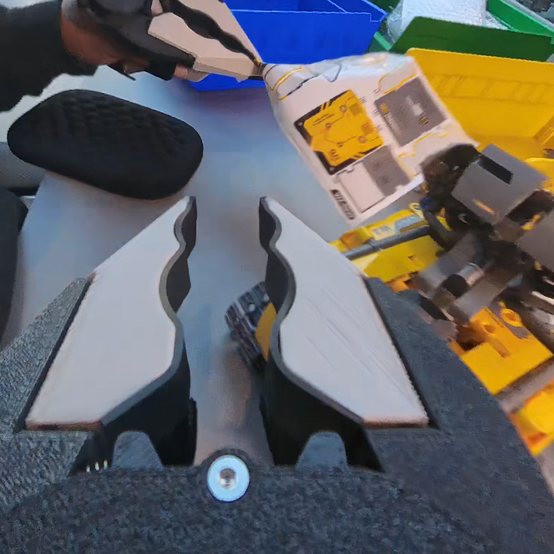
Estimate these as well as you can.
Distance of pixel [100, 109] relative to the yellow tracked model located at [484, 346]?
About 38.8 centimetres, straight-line.
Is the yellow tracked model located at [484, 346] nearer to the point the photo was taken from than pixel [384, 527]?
Nope.
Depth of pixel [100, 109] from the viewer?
35.5 centimetres.
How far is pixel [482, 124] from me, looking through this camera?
54.4 centimetres, roughly.
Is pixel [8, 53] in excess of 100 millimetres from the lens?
Yep.
